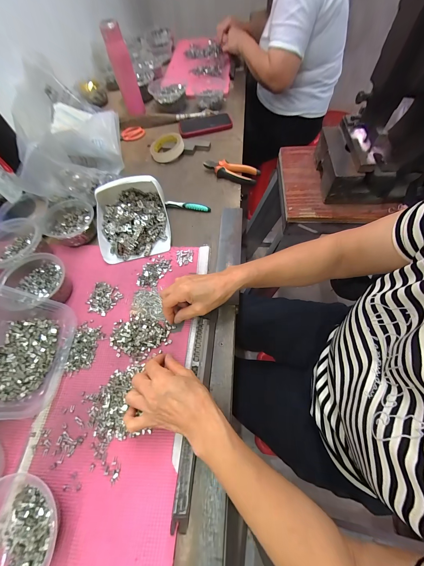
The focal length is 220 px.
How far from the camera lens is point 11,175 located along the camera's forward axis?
1.753 feet

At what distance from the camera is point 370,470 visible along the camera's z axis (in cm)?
22.9

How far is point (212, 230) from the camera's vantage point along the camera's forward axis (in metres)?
0.51

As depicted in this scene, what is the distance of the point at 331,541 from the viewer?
0.22 metres

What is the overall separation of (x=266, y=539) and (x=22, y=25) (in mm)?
1618

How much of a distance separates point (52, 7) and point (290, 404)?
4.943 feet

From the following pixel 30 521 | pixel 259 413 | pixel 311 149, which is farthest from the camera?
pixel 311 149

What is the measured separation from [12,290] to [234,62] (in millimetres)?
1170

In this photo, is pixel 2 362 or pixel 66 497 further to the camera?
pixel 2 362

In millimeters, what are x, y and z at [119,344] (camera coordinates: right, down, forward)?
(-160, 105, 380)

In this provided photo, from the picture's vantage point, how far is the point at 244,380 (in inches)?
22.17

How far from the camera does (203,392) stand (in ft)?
0.95

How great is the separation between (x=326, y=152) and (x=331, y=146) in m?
0.03

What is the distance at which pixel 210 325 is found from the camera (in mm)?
386

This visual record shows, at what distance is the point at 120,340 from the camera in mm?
378

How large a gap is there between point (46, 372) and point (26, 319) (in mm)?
101

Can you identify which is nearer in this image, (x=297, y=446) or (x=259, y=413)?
(x=297, y=446)

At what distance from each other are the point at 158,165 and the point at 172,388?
61.6cm

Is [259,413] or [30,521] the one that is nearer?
[30,521]

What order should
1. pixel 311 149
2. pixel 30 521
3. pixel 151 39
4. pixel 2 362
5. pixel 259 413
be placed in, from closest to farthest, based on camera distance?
pixel 30 521 < pixel 2 362 < pixel 259 413 < pixel 311 149 < pixel 151 39

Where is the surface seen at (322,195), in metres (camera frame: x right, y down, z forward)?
(0.287, -0.227, 0.571)

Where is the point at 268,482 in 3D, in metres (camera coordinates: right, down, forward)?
(0.063, 0.222, 0.244)

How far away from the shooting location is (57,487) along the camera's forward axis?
29.9cm
